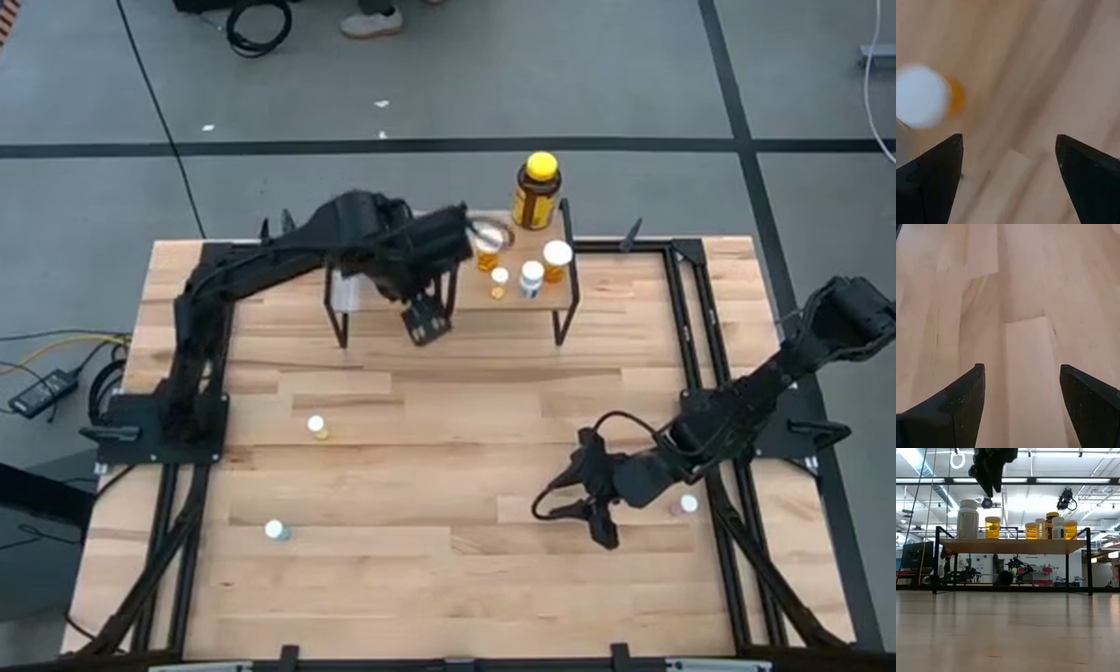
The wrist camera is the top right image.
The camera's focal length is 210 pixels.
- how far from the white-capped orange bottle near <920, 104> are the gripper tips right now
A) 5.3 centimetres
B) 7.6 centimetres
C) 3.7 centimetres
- B
